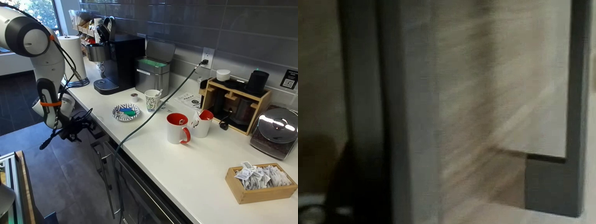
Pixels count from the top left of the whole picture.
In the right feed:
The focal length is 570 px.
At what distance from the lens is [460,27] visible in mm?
248

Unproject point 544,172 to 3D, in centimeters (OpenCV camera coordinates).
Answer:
(5.9, 3.7, 34.9)

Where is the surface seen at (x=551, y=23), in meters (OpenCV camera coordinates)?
(0.066, -0.057, 0.367)

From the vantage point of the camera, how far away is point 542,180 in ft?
1.15

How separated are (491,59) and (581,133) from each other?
8.2cm

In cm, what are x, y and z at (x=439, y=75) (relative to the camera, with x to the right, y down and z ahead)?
(-0.3, -1.5, 23.5)

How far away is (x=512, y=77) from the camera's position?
313 mm

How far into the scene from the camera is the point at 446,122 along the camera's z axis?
0.25m

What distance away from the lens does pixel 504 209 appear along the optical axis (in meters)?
0.33

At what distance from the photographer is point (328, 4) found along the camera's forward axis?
162 millimetres

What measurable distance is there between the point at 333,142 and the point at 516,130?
6.80 inches

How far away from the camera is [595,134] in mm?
535

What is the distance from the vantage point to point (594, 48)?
1.624ft

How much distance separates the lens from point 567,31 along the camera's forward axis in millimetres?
399
